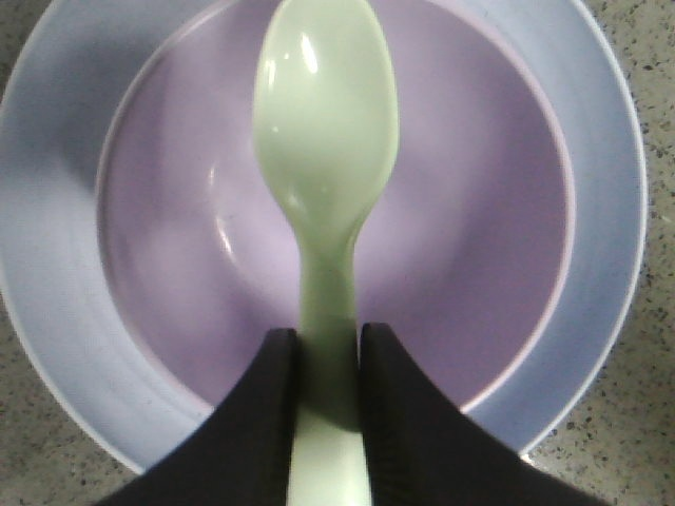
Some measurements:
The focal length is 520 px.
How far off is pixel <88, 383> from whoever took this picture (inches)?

approximately 7.2 in

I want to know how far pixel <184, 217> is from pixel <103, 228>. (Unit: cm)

approximately 3.2 cm

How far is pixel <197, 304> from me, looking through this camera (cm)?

approximately 16.9 cm

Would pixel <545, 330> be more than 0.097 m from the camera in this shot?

yes

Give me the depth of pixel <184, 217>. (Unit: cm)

approximately 17.5 cm

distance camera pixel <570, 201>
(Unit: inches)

approximately 5.8 in

